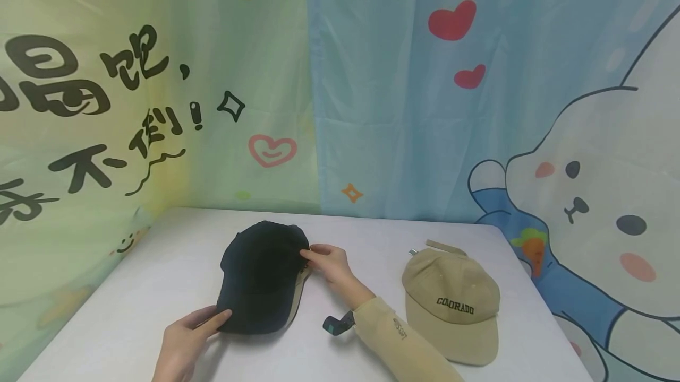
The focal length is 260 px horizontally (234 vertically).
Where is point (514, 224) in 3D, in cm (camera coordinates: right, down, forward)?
(46.5, 9.4, 66.4)

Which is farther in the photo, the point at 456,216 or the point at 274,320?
the point at 456,216

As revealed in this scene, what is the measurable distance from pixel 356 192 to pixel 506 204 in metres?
0.382

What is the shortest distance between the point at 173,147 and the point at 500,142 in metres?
0.765

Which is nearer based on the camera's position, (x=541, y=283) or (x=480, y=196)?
(x=541, y=283)

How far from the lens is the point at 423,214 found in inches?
30.00

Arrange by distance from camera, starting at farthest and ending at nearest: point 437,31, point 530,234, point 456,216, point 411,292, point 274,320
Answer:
point 456,216
point 530,234
point 411,292
point 274,320
point 437,31

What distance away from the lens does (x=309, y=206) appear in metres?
0.793

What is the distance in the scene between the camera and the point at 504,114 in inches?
21.50

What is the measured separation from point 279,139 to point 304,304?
432 mm

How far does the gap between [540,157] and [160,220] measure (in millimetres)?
972

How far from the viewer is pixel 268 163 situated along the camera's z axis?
69.7cm

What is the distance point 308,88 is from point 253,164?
27.6cm

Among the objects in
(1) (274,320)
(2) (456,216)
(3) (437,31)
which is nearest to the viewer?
(3) (437,31)

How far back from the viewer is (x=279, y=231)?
0.609 m

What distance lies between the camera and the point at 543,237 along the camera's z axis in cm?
64.3

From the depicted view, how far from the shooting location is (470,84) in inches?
20.94

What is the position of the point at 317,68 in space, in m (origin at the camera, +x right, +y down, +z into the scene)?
(-0.027, -0.274, 0.525)

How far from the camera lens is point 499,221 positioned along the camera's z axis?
2.407 ft

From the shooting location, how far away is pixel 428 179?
0.683 metres

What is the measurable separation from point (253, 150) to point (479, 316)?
2.111 ft

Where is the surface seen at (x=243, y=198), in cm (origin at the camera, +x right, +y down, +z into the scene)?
(-26.4, 2.2, 78.8)
